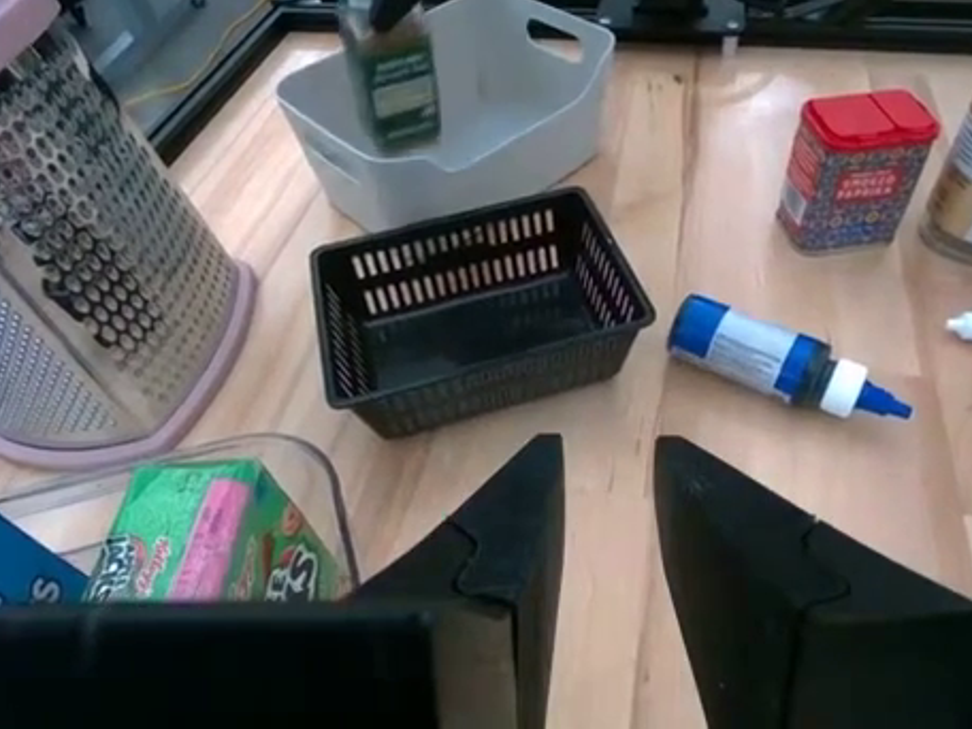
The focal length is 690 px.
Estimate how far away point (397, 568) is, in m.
0.07
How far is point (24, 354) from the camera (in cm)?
30.6
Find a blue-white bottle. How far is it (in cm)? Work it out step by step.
Location: (772, 359)
Edges: (675, 323), (910, 411)
Size in pixels = √((910 − 675)² + (411 − 323)²) = 251 px
Actual size ≈ 11.9 cm
Depth = focal length × actual size ÷ size in pixels = 690 × 11.9 ÷ 251 = 32.7 cm
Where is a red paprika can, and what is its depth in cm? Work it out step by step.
Location: (868, 133)
Edges: (838, 247), (877, 92)
Size in pixels = √((877 − 838)² + (247 − 92)²) = 160 px
Actual size ≈ 9.0 cm
Depth = focal length × actual size ÷ size in pixels = 690 × 9.0 ÷ 160 = 38.8 cm
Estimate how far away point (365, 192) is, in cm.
40.8
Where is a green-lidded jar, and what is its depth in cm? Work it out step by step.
Location: (389, 58)
Edges: (349, 61), (429, 40)
Size in pixels = √((429 − 349)² + (61 − 40)²) = 83 px
Actual size ≈ 4.6 cm
Depth = focal length × actual size ÷ size in pixels = 690 × 4.6 ÷ 83 = 38.2 cm
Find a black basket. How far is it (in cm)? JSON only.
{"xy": [484, 310], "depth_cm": 40.7}
